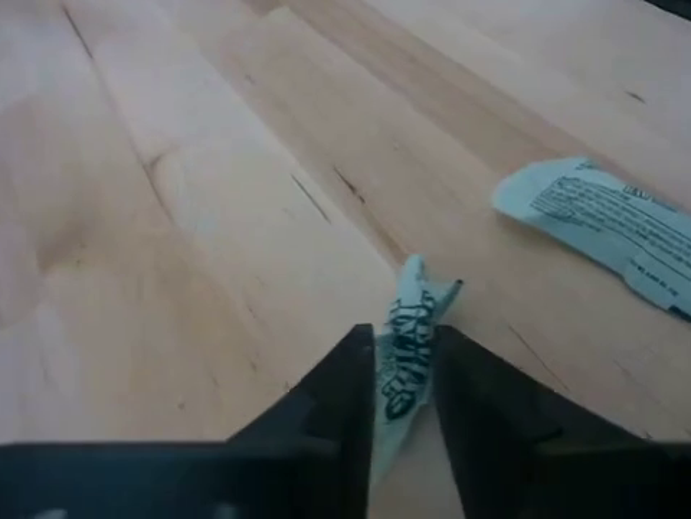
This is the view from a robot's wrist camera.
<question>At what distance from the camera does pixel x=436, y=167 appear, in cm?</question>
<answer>14.7 cm.</answer>
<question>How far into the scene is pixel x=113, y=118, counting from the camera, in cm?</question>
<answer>19.2 cm.</answer>
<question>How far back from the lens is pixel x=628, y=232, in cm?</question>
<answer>11.1 cm.</answer>
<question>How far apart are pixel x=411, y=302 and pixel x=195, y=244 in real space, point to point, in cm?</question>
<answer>7.7 cm.</answer>
